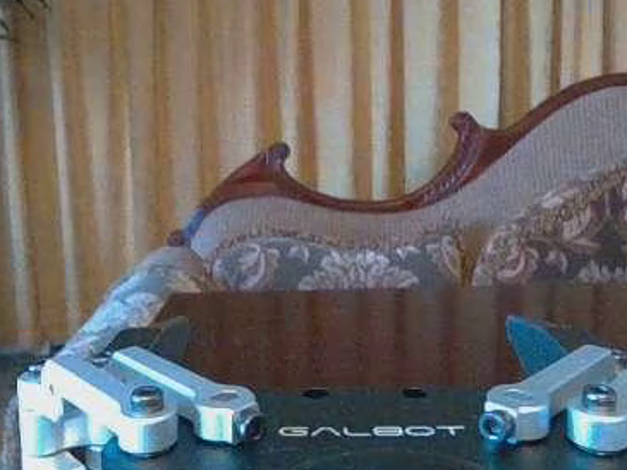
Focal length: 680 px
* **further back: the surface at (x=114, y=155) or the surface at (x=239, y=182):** surface at (x=114, y=155)
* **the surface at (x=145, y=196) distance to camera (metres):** 2.62
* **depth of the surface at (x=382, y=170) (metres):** 2.60
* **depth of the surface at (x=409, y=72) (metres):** 2.51
